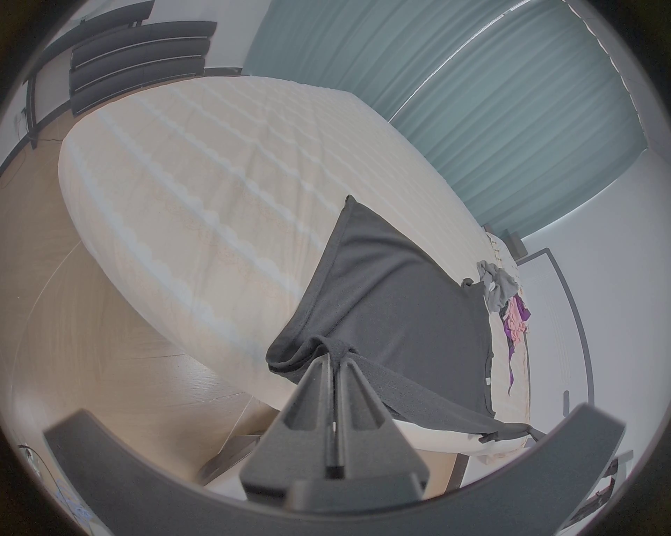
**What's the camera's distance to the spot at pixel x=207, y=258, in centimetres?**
15.9 cm

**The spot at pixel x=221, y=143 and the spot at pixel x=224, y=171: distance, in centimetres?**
6.9 cm

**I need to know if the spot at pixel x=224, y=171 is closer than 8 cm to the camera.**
Nope

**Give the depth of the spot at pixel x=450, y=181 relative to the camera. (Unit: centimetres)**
139.3 cm

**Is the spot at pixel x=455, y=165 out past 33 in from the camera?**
Yep

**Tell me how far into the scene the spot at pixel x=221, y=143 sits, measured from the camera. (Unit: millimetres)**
216 mm

